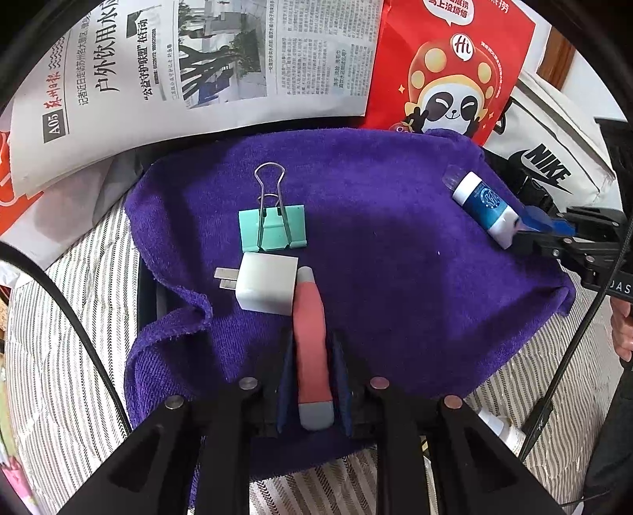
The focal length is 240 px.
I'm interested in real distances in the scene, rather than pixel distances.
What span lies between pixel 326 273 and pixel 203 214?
0.315ft

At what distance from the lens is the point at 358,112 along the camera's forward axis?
0.180 metres

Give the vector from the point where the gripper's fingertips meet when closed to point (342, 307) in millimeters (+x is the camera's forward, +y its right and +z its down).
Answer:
(8, 17, -16)

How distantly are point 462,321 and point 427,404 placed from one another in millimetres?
97

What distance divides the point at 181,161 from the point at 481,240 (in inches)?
10.26

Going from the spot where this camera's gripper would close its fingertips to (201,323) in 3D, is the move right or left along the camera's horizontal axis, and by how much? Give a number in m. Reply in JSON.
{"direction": "left", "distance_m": 0.053}

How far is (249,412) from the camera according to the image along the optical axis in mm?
69

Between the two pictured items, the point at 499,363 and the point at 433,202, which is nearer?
the point at 499,363

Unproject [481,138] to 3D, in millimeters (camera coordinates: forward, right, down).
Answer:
(248, 246, -199)

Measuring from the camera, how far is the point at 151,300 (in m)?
0.100

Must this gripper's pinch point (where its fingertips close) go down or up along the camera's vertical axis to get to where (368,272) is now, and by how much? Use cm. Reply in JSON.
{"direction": "up", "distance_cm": 3.7}

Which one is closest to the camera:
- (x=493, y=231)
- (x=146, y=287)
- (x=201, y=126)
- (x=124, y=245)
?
(x=146, y=287)

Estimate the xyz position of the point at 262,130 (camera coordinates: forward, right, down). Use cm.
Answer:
(16.4, -3.9, -11.4)

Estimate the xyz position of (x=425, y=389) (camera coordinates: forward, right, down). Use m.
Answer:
(0.118, 0.065, 0.065)

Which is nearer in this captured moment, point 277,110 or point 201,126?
point 201,126

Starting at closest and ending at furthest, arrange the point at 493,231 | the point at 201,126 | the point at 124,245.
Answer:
1. the point at 201,126
2. the point at 124,245
3. the point at 493,231

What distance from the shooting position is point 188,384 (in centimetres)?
8.9

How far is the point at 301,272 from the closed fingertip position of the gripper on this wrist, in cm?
3.7

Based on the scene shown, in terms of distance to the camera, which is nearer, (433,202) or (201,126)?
(201,126)

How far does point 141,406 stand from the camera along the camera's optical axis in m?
0.071

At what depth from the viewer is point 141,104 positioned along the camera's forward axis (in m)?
0.087

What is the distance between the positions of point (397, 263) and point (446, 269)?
1.67 inches

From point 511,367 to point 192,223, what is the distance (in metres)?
0.259

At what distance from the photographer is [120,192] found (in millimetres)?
165

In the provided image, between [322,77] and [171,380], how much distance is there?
216 millimetres

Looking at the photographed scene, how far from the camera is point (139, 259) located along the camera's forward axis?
0.351 ft

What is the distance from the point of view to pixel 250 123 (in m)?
0.147
